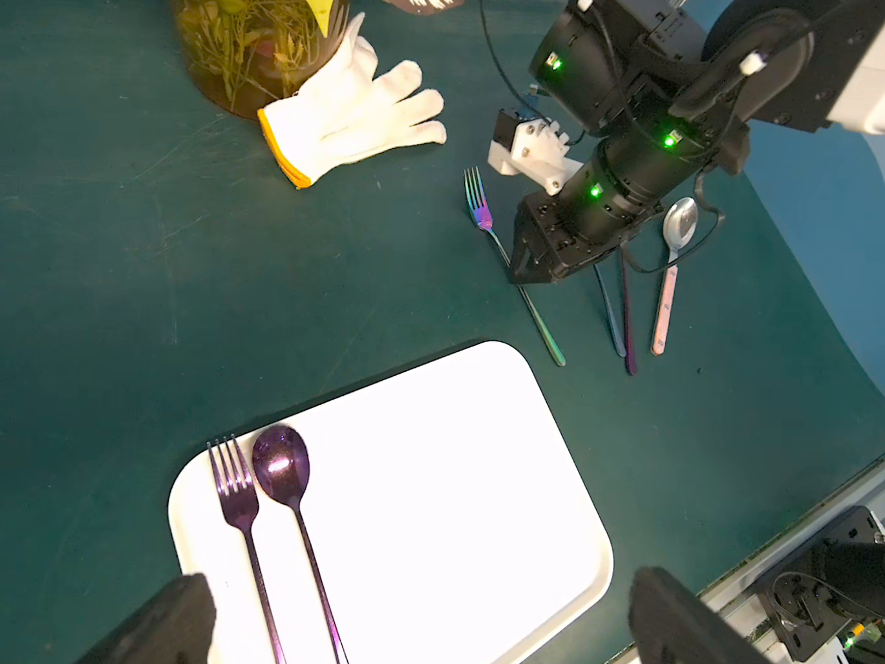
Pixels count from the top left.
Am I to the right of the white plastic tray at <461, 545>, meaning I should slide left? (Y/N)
N.
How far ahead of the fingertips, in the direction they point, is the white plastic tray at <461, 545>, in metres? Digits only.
0.172
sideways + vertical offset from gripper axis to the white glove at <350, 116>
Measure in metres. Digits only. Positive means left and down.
[0.068, -0.069]
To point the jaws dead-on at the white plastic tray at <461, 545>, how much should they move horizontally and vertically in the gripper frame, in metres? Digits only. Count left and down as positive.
[-0.032, 0.210]
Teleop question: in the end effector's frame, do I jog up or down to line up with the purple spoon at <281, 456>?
down
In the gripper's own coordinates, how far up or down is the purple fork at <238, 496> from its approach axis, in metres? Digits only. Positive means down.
0.145
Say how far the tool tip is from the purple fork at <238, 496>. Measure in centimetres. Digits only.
24.8
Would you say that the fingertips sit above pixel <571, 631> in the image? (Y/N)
Y.
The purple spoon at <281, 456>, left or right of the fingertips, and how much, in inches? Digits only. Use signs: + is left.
3.9
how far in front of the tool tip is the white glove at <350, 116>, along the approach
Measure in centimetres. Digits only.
39.0
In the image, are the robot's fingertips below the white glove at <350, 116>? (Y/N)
Y.
